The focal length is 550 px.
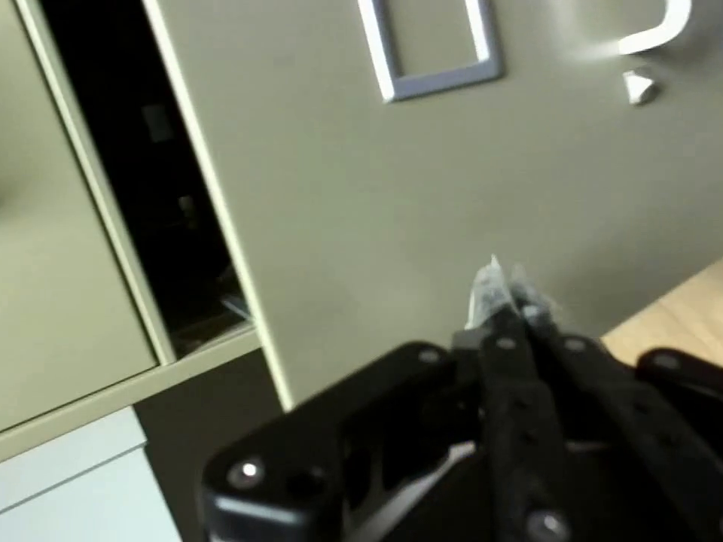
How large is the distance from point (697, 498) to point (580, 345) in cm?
5.8

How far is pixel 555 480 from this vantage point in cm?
6.6

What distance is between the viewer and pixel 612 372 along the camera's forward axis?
0.112 meters

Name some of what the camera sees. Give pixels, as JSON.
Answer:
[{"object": "handle", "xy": [657, 37]}, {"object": "label holder", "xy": [446, 81]}]

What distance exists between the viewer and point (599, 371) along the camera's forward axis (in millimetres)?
114

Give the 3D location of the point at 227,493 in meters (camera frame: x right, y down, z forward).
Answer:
(-0.017, 0.028, 0.071)

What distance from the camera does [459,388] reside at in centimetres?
11.6

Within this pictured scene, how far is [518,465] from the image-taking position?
0.080 m

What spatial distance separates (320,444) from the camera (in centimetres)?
8.7

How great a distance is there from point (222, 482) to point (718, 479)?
0.227 ft

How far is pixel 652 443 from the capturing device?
8.6 cm

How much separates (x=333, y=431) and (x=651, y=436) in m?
0.052

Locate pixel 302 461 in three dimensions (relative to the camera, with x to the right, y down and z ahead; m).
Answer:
(-0.008, 0.027, 0.079)

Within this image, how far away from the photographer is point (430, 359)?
0.387 feet
